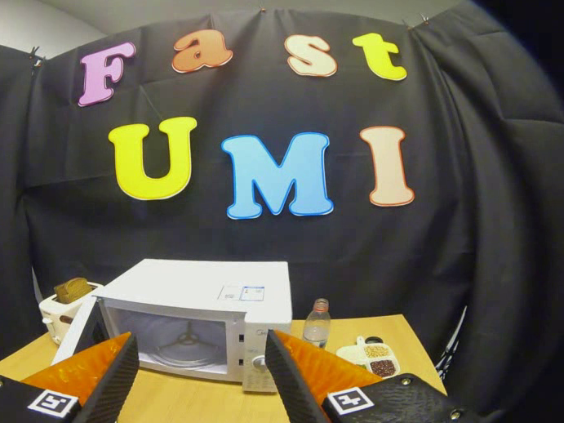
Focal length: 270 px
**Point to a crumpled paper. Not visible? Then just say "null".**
null

**Of the white boxy microwave oven at [199, 316] and the spot at [21, 336], which has the smaller depth? Not visible? Then just say "null".**
The white boxy microwave oven at [199, 316].

